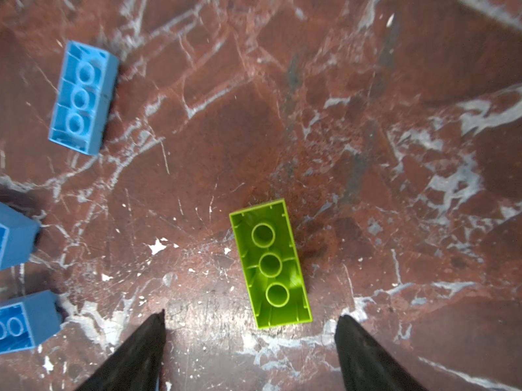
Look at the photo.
**To swap the places of the blue brick at (90,66) and the lime green lego at (260,224), which way in the image must the lime green lego at (260,224) move, right or left?**
Left.

**Suppose the frame gets spun around a half turn. Would the blue brick at (90,66) then be to the right or left of the lime green lego at (260,224)?**
Right.

